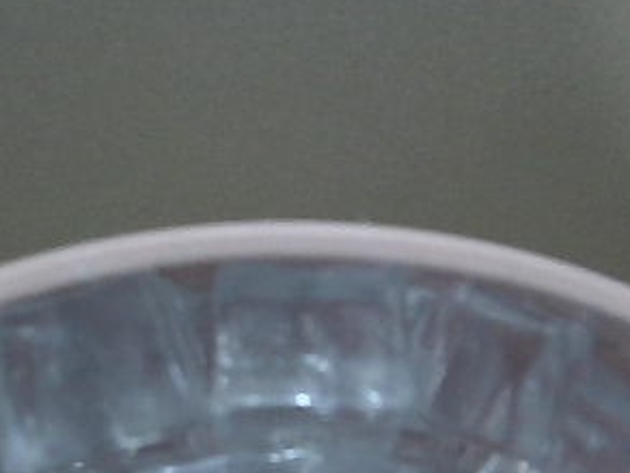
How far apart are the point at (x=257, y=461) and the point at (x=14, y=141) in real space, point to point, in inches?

3 inches

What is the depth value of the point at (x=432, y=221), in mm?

199 millimeters

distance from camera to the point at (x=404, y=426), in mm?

164 millimeters

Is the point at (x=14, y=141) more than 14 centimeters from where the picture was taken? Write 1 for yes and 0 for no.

1

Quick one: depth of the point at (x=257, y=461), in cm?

16 centimeters

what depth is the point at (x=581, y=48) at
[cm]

20 centimeters

